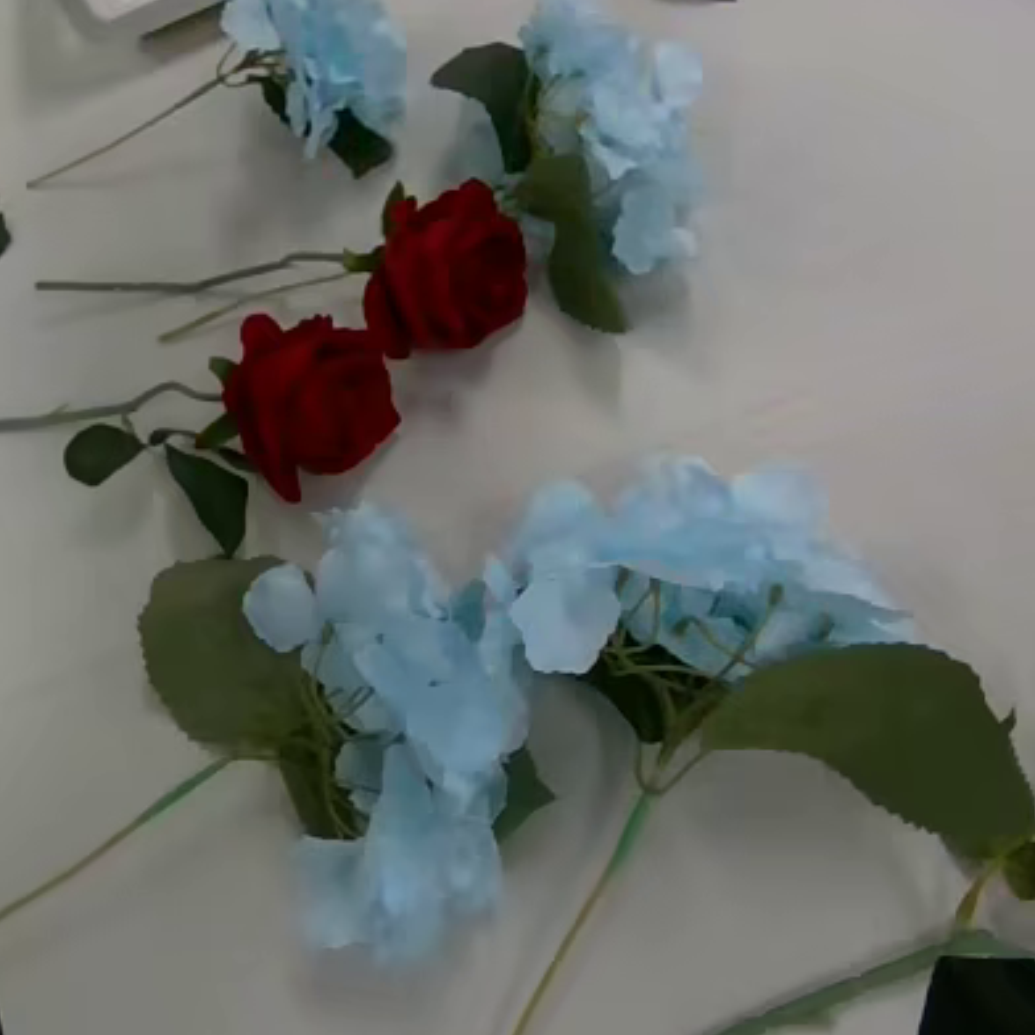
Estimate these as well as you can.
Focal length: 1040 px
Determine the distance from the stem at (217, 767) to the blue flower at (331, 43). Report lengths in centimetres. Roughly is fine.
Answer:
40 cm
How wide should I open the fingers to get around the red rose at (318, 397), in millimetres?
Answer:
77 mm
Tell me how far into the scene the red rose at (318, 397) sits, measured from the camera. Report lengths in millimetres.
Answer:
469 mm
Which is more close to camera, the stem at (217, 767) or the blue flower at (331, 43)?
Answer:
the stem
